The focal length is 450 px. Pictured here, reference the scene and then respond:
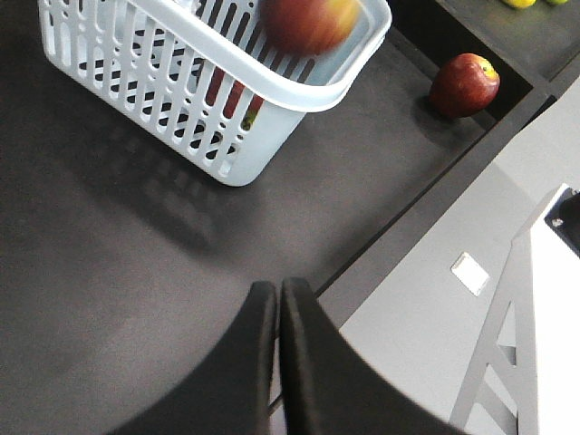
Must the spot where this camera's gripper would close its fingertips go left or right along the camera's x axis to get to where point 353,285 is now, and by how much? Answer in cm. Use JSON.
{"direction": "right", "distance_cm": 5.1}

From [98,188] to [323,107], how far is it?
0.621 feet

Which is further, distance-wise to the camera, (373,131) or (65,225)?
(373,131)

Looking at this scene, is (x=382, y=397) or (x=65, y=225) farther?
(x=65, y=225)

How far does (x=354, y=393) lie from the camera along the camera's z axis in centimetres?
6.8

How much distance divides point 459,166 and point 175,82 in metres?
0.29

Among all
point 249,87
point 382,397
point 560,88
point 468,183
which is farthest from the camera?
point 560,88

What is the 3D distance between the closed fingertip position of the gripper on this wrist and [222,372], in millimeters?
47

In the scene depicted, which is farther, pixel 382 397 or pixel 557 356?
pixel 557 356

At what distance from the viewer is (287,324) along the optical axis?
0.10m

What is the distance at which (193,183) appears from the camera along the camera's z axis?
39.7cm

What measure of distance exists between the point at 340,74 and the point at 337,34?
45mm

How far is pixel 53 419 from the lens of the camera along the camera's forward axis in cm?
26.3

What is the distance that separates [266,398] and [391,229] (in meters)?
0.31

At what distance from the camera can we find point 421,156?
55.0 centimetres

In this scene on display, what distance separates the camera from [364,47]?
35.7cm

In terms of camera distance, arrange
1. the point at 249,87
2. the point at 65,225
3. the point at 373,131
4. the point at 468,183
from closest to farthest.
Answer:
the point at 249,87
the point at 65,225
the point at 468,183
the point at 373,131

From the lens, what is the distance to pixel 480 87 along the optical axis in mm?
558

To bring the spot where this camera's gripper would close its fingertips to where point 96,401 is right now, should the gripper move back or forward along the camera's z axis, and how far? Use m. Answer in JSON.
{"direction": "forward", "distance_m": 0.157}

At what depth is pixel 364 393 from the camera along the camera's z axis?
0.07m

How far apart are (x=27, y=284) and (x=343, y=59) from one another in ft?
1.04

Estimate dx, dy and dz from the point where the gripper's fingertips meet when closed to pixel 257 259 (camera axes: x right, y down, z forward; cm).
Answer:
(-2.1, 2.2, 26.0)

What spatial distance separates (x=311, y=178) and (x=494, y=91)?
0.924 ft

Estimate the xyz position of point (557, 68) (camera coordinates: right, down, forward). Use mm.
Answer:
(518, -245, 853)

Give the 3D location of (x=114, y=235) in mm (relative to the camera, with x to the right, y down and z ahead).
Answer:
(-127, 28, 341)

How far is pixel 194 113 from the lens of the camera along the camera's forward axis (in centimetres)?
34.8

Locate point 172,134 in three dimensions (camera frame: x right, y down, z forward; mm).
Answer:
(-94, -55, 383)
